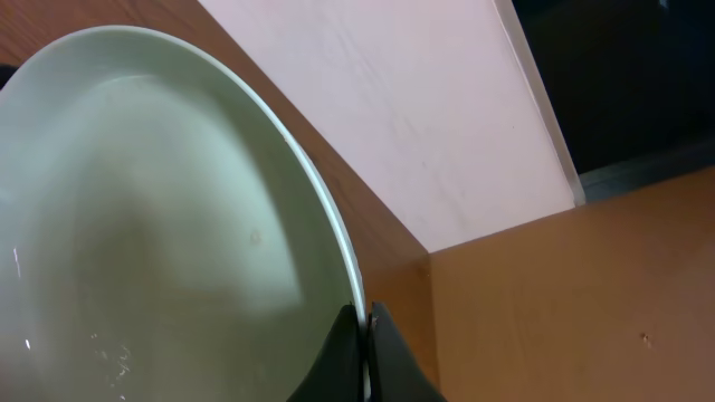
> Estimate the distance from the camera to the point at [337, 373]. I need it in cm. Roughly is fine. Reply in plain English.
Estimated at 6 centimeters.
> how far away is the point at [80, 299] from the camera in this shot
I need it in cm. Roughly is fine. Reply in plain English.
The point at [80, 299] sits about 15 centimeters away.
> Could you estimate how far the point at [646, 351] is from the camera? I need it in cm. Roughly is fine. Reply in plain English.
Looks like 65 centimeters.
